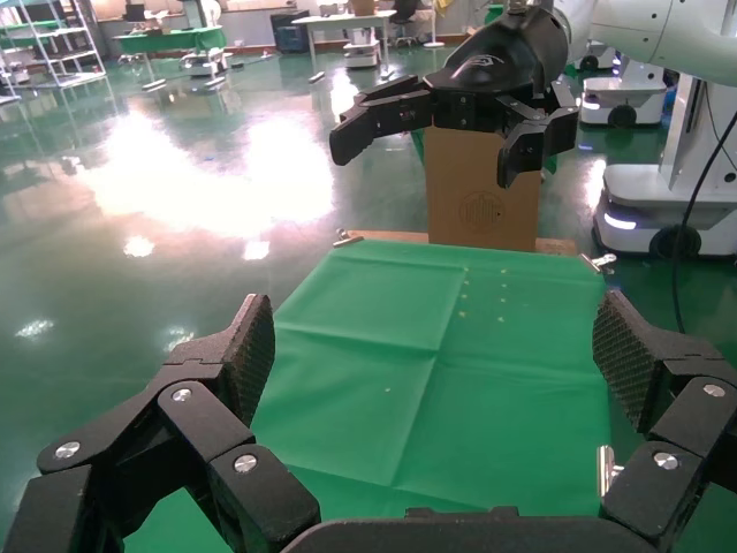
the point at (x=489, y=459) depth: 68 centimeters
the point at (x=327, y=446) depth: 70 centimeters
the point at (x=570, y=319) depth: 93 centimeters
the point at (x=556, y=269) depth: 108 centimeters
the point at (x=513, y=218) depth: 198 centimeters
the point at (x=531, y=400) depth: 77 centimeters
